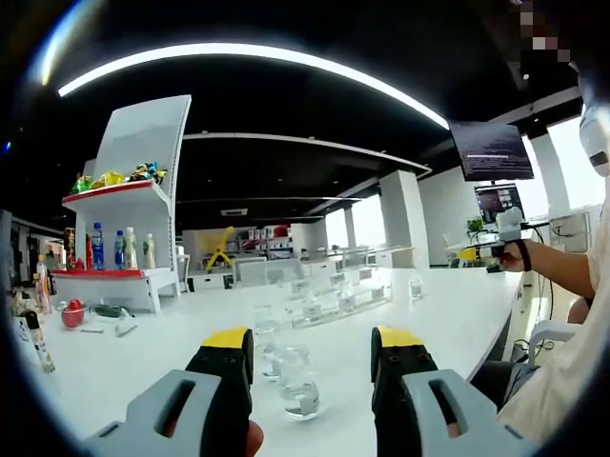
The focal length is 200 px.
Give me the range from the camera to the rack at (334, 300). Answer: 53.4 cm
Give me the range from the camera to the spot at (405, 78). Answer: 185.7 cm
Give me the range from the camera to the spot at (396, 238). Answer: 458.4 cm
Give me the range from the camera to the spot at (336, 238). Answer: 603.8 cm
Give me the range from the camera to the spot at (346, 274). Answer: 61.2 cm
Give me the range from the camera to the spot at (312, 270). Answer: 273.3 cm
